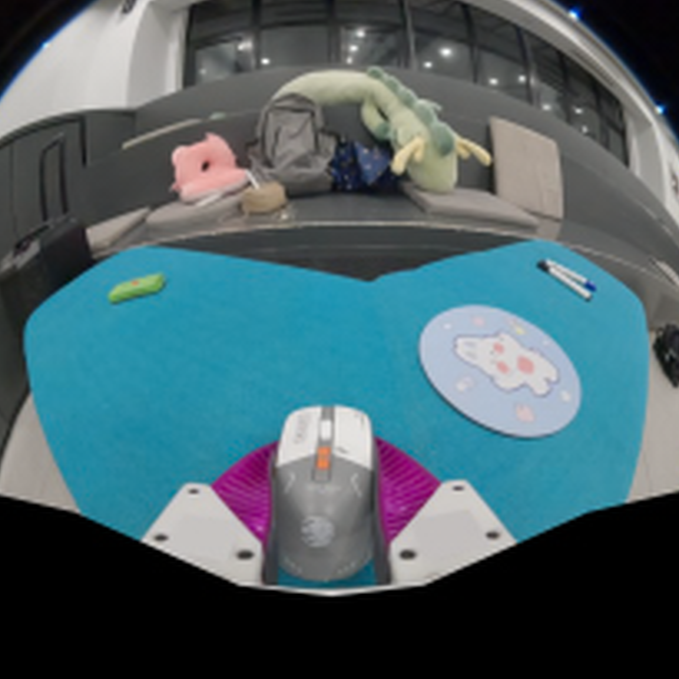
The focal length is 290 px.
What's the depth to the spot at pixel (531, 445)? In centimetres, please. Roughly is fine. Write numbers in words. nineteen centimetres
farther from camera: the spot at pixel (531, 144) or the spot at pixel (495, 240)? the spot at pixel (531, 144)
Straight-line distance, the spot at pixel (531, 445) to the spot at pixel (495, 240)? In centimetres, please. Roughly is fine. Write numbers in words. seventy-one centimetres
What is the depth value of the spot at pixel (574, 342)? In centimetres, please. Roughly is fine. Write numbers in words. thirty centimetres
Need depth of the spot at pixel (462, 180) from the camera. In centimetres, please. Roughly is fine. Write numbers in words. one hundred fourteen centimetres
